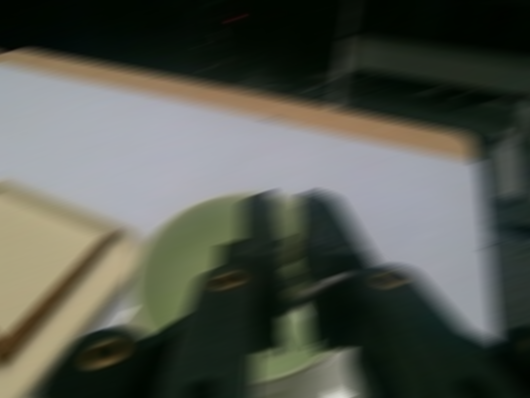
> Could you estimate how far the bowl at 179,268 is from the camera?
Roughly 223 mm.
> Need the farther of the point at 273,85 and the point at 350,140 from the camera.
The point at 273,85 is further away.
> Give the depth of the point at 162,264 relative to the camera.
About 210 mm from the camera.
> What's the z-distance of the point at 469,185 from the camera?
Looks like 360 mm.
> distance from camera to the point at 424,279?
It's 272 mm away.
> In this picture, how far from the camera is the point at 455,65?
Around 1478 mm.
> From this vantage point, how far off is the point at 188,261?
It's roughly 228 mm from the lens.
